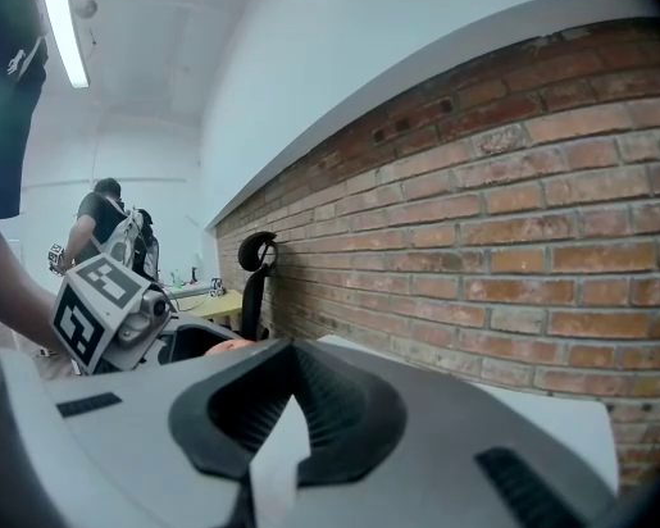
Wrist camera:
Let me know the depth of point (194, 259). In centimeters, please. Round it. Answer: Roughly 185 centimeters.
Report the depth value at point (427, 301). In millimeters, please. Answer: Roughly 446 millimeters.
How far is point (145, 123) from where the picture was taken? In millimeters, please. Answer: Roughly 1339 millimeters.
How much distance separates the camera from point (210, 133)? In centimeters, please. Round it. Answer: Roughly 133 centimeters.
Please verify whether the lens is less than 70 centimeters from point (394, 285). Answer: Yep.
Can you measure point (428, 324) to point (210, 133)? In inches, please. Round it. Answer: Roughly 81 inches.
